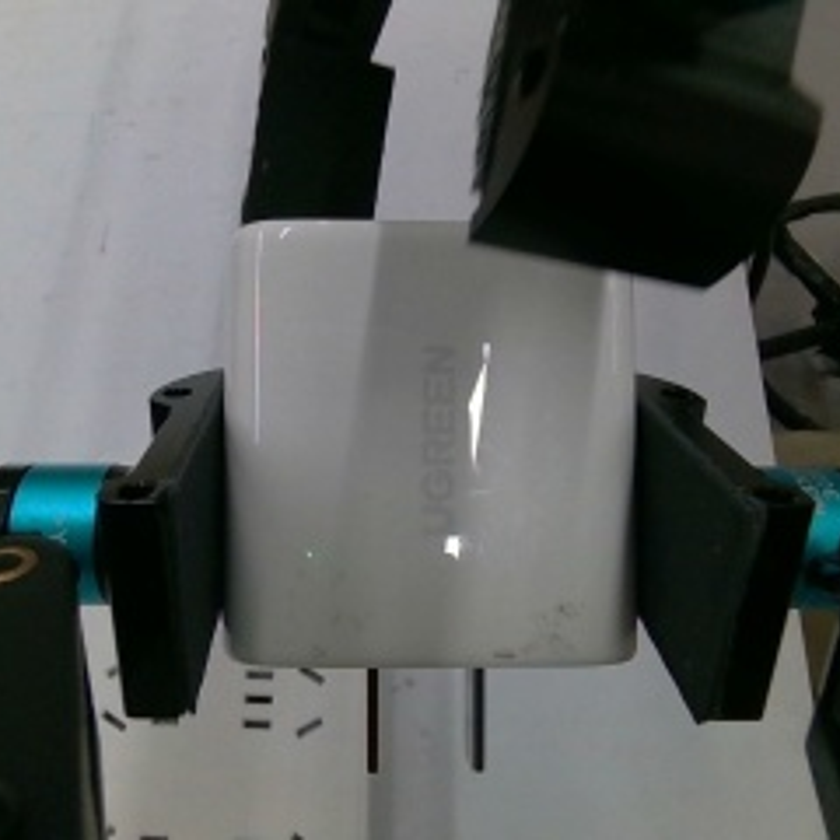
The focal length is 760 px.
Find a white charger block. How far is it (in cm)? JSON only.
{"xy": [428, 358], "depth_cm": 7.7}
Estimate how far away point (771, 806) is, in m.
0.219
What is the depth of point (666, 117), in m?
0.067
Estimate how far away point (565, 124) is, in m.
0.068
